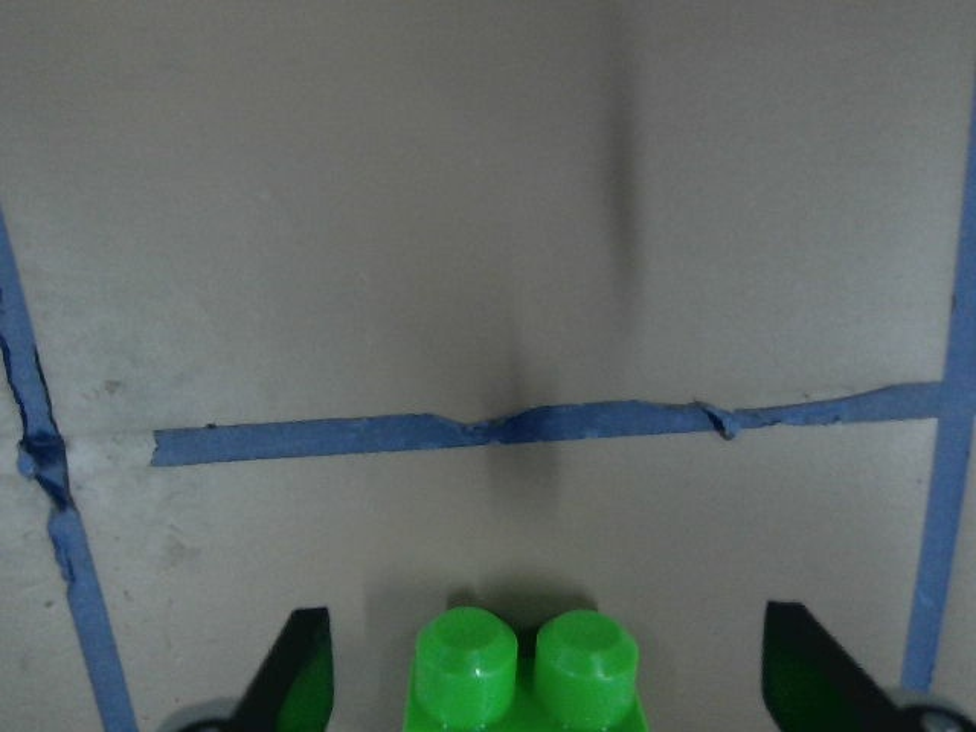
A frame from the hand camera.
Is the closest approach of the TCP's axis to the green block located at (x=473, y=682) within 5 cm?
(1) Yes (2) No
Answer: (1) Yes
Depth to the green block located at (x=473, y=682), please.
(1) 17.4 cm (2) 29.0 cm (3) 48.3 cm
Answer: (1) 17.4 cm
